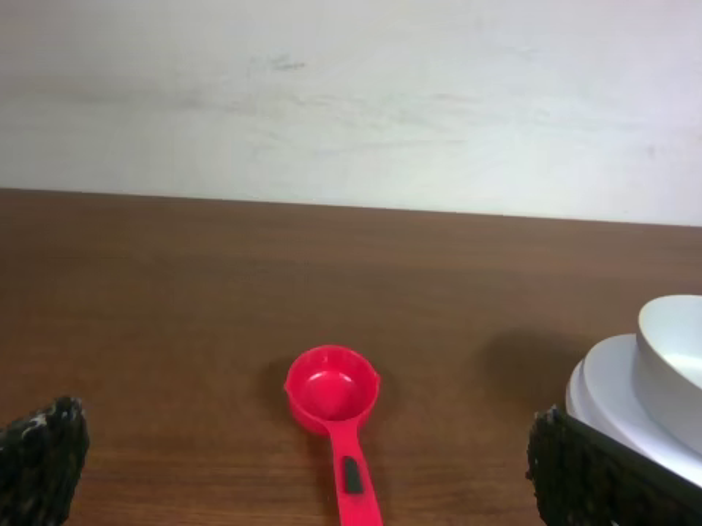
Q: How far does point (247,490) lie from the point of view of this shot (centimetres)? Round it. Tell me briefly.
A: Relative to the camera, point (247,490) sits at a depth of 26 centimetres.
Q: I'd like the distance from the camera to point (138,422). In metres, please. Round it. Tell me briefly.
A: From where the picture was taken, point (138,422) is about 0.30 metres away.
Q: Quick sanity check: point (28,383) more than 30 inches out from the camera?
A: no
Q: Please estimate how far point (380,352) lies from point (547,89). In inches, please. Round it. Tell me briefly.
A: From point (380,352) to point (547,89) it is 16 inches.
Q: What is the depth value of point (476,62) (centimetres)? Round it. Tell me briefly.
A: In camera coordinates, point (476,62) has a depth of 56 centimetres.
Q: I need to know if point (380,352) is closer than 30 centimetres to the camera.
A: no
